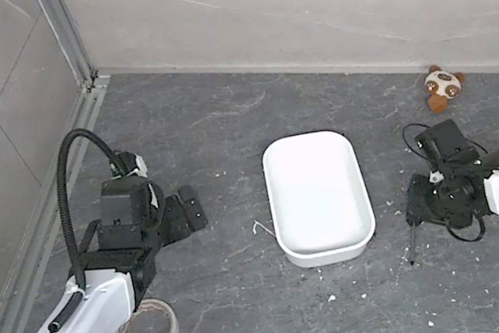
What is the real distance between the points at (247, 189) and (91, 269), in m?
0.44
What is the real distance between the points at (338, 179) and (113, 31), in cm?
57.3
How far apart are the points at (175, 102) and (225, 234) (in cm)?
33.4
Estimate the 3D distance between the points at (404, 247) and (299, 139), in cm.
26.9
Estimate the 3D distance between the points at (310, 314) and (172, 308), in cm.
21.7
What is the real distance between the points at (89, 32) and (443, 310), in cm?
89.3
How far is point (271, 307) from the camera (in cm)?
89.7
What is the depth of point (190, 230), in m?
0.81
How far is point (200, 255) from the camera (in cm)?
95.9
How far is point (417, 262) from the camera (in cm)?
94.6
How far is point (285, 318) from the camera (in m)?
0.89
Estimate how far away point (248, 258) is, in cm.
95.0
